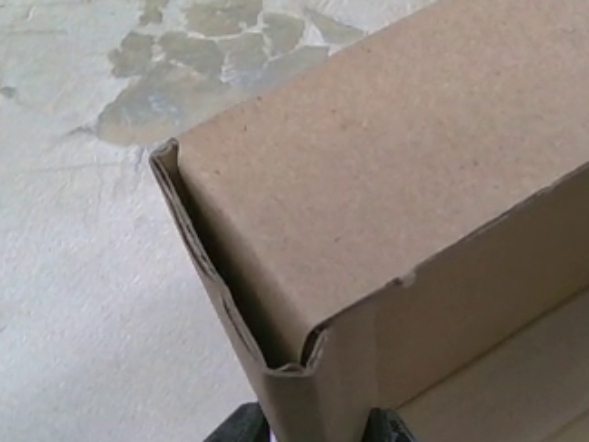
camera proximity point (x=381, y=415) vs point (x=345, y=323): point (x=345, y=323)
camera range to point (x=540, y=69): 112 millimeters
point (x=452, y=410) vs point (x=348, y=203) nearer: point (x=348, y=203)
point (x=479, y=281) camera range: 157 millimeters
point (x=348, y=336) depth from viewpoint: 106 millimeters
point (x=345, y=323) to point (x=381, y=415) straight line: 39 millimeters
